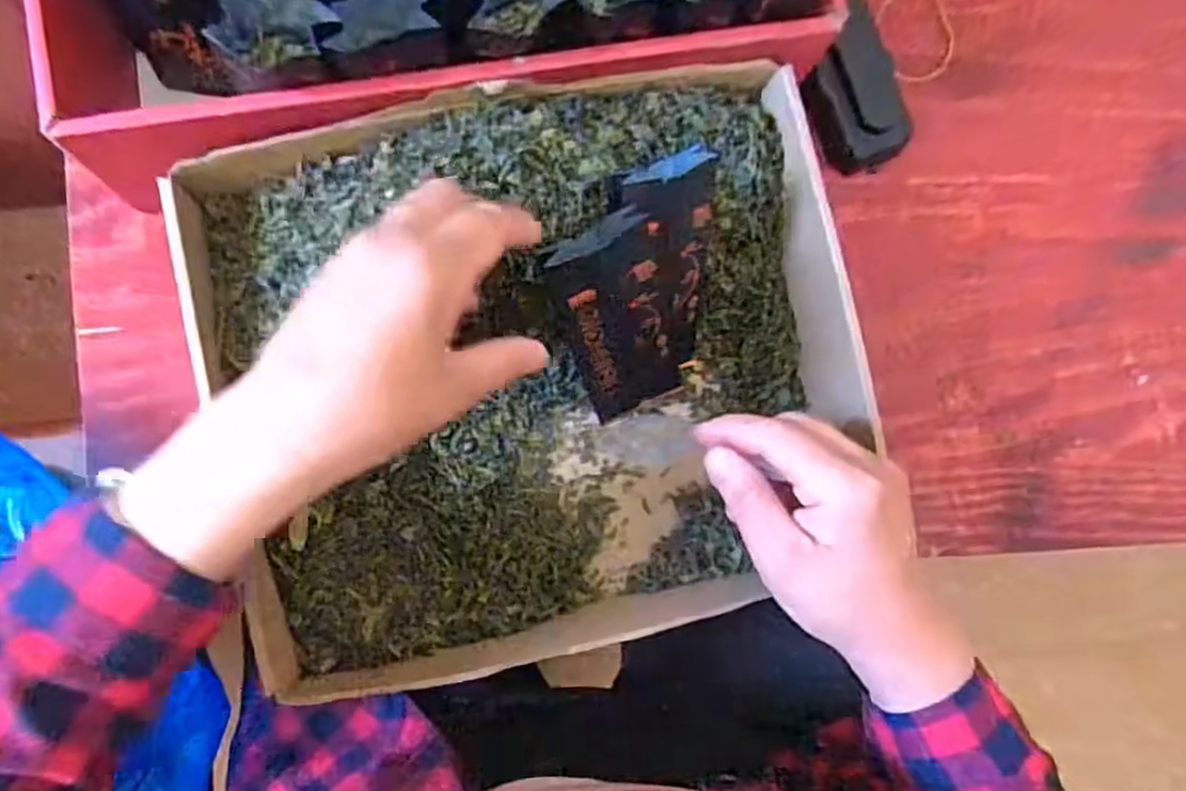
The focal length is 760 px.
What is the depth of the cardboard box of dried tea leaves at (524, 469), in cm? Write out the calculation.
Opposite edges: (199, 393), (841, 248)
True size ≈ 35.5 cm
Apparent size = √((841 − 199)² + (393 − 248)²) = 658 px
Distance from the camera = focal length × true size / apparent size = 760 × 35.5 / 658 = 41.0 cm
